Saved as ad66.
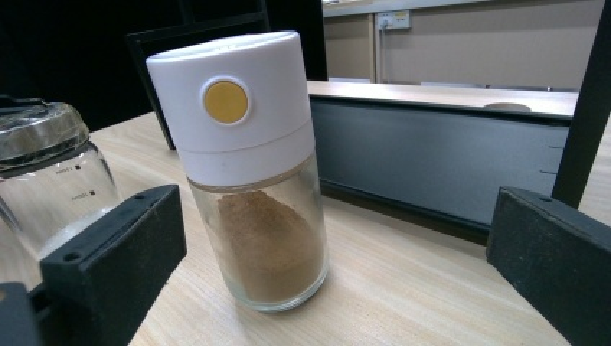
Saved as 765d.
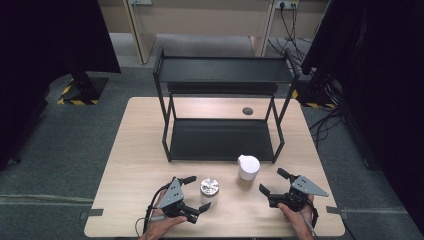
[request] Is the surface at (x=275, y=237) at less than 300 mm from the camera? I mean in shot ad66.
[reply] yes
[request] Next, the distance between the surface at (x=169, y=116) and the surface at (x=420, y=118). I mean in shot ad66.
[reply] 306 mm
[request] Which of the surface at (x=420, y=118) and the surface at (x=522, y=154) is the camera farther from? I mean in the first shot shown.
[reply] the surface at (x=420, y=118)
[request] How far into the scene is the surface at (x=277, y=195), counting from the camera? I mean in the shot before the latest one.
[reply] 123 mm
